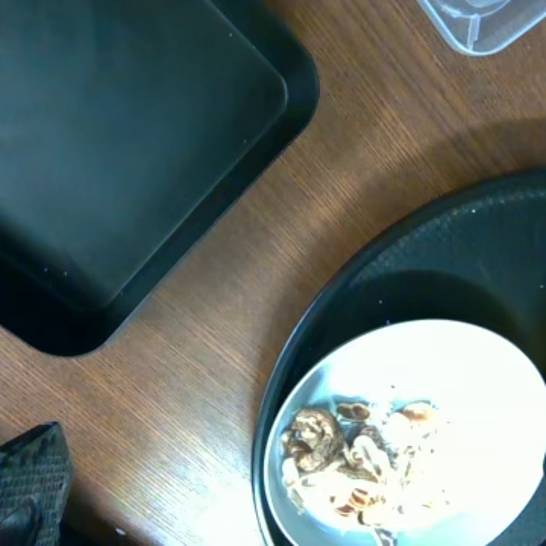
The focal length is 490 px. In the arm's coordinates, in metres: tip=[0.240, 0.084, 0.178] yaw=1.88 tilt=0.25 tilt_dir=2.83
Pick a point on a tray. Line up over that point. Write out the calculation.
Tray: at (56, 129)
Where the gripper would land: (260, 249)
Offset right in the image ≈ -0.100 m
Offset up in the image ≈ 0.065 m
Image right, in the arm's axes = (cos(yaw), sin(yaw)) = (cos(1.88), sin(1.88)) = (-0.304, 0.953)
Image up, in the arm's axes = (-sin(yaw), cos(yaw)) = (-0.953, -0.304)
Move = offset right · image right + offset up · image up = -0.100 · (-0.304, 0.953) + 0.065 · (-0.953, -0.304) = (-0.032, -0.115) m
Target = tip + move = (0.240, 0.084) + (-0.032, -0.115) = (0.208, -0.031) m
Distance to move = √((-0.032)² + (-0.115)²) = 0.119 m
Lined up before moving (within 0.02 m)? 0.119 ≥ 0.02, so no
